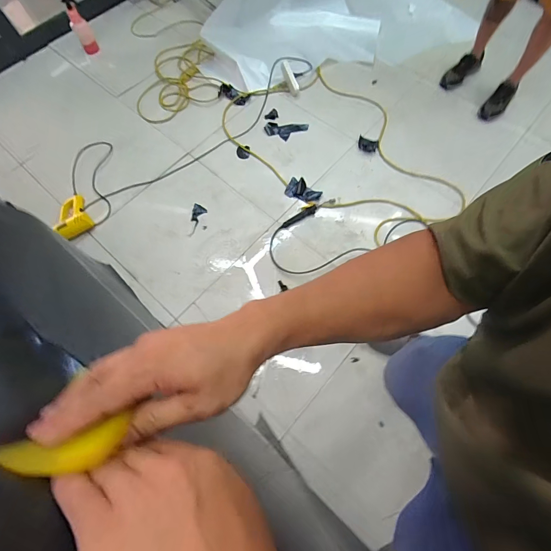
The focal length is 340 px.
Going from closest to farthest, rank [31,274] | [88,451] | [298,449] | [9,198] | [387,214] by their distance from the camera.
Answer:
[88,451] → [31,274] → [298,449] → [387,214] → [9,198]

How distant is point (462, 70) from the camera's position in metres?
1.781

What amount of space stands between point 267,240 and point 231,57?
1.228m

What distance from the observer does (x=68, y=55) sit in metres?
2.035

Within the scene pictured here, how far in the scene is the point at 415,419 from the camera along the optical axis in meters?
0.747

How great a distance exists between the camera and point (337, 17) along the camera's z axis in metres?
1.951

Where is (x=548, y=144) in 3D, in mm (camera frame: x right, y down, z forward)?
(1425, -685, 1700)

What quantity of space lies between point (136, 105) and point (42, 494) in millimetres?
2164

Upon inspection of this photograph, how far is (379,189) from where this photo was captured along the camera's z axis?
5.138ft

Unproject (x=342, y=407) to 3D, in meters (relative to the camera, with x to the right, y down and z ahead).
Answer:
(0.247, 0.478, 1.253)

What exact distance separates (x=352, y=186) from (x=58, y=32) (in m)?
2.059

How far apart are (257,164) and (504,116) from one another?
1366 mm

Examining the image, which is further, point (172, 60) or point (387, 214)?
point (172, 60)

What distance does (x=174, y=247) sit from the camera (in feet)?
5.036

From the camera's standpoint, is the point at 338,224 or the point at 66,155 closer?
the point at 338,224

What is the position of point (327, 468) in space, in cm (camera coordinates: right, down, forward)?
(17.8, 65.3, 118.3)

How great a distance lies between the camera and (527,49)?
1641 mm

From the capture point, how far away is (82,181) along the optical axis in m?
1.635

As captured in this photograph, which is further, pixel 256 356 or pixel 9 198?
pixel 9 198

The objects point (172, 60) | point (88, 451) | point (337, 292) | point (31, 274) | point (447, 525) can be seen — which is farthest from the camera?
point (172, 60)

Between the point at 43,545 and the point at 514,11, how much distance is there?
2386 mm

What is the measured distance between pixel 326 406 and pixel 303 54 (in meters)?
1.917

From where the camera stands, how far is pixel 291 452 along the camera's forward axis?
1197 millimetres
